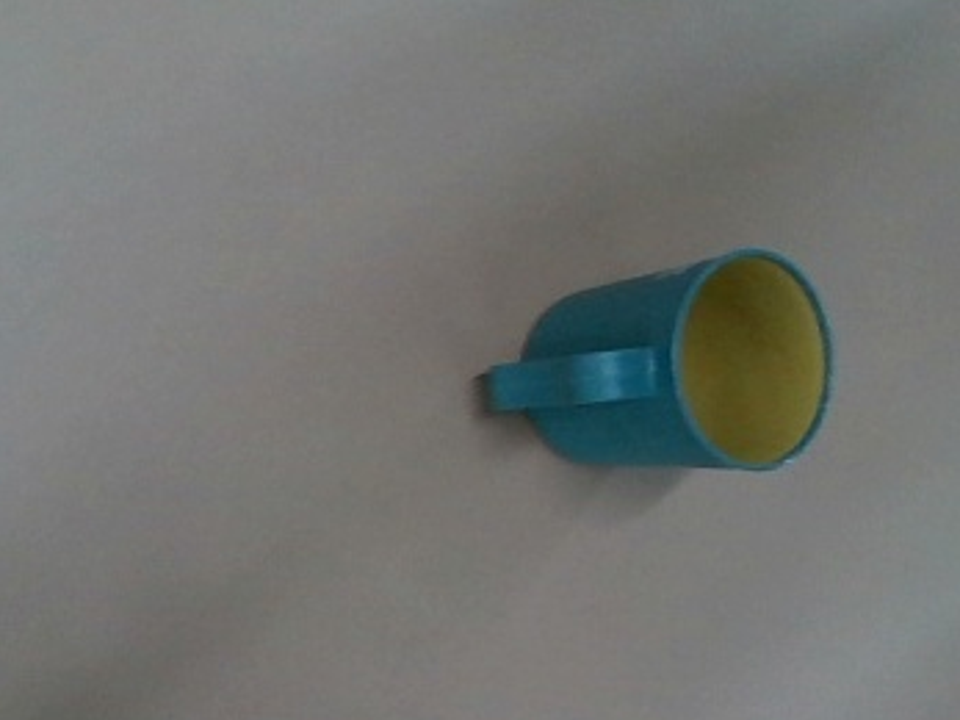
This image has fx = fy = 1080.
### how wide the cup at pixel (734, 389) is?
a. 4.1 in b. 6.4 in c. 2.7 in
c

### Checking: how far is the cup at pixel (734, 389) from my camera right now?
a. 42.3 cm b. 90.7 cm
a

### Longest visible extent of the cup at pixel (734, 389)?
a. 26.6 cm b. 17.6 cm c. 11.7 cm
c

